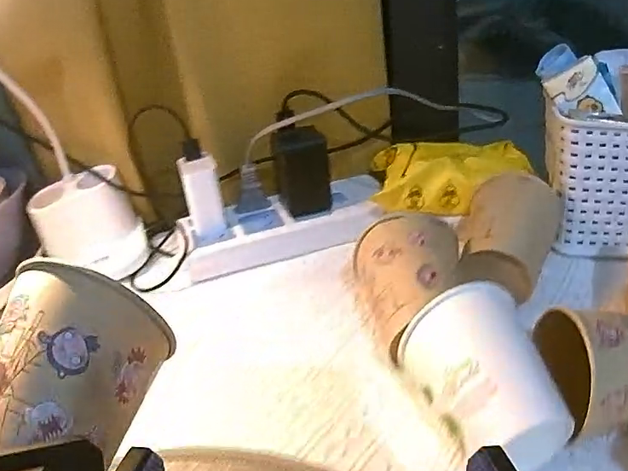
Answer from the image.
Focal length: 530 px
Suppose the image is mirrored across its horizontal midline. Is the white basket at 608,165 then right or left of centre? Right
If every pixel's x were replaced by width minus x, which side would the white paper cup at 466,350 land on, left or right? Left
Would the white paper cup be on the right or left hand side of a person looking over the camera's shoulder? Right
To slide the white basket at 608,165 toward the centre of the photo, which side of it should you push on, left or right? Right
